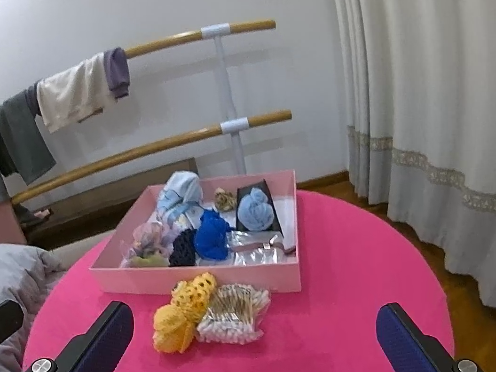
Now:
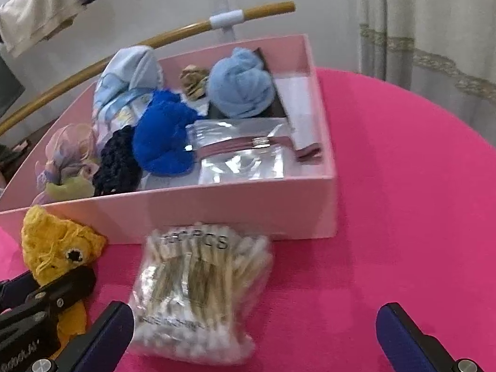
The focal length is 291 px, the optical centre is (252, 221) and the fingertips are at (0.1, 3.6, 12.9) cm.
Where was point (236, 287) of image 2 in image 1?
[254, 310]
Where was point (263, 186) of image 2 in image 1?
[267, 267]
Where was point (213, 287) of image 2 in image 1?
[244, 310]
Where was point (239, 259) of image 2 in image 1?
[255, 300]
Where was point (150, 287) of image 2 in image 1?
[215, 309]
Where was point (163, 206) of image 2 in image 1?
[216, 275]
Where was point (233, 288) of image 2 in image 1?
[253, 311]
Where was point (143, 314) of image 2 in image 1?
[212, 318]
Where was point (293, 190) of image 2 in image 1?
[281, 269]
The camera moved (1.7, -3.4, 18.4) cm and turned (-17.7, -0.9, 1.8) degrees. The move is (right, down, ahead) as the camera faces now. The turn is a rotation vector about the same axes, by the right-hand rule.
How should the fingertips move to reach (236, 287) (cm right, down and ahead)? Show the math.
Match in image 1: (254, 310)
Lens distortion: too large to triangulate
Depth by eye ~ 13.8 cm
Right of the camera = (x - centre x) * depth / focal length = (236 - 252) * 13.8 / 291 = -0.8 cm
Down from the camera = (y - centre y) * depth / focal length = (287 - 221) * 13.8 / 291 = 3.1 cm
Offset = (right, down, depth) - fingertips = (-0.8, 3.1, 13.8) - (0.1, 3.6, 12.9) = (-0.9, -0.5, 0.9) cm
Would the fingertips close on that exact spot? maybe
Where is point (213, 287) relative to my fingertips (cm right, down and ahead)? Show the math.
Match in image 1: (244, 310)
Lens distortion: small
Corrected for the turn = (244, 310) rotated by (17.7, 0.9, -1.8) degrees = (250, 218)
Disparity in y = 218 - 287 = -69 px
Pixels from centre = 218 - 221 = -3 px
Depth = (focal length * move down - pixels from centre * move ahead) / disparity = (291 * (-3.4) - (-3) * 18.4) / (-69) = (-989.4 - (-55.2)) / (-69) = -934.2 / (-69) = 13.5 cm
Right of the camera = (x - centre x) * depth / focal length = (213 - 252) * 13.5 / 291 = -1.8 cm
Down from the camera = (y - centre y) * depth / focal length = (287 - 221) * 13.5 / 291 = 3.1 cm
Offset = (right, down, depth) - fingertips = (-1.8, 3.1, 13.5) - (0.1, 3.6, 12.9) = (-1.9, -0.5, 0.6) cm
Would the fingertips close on that exact spot? maybe
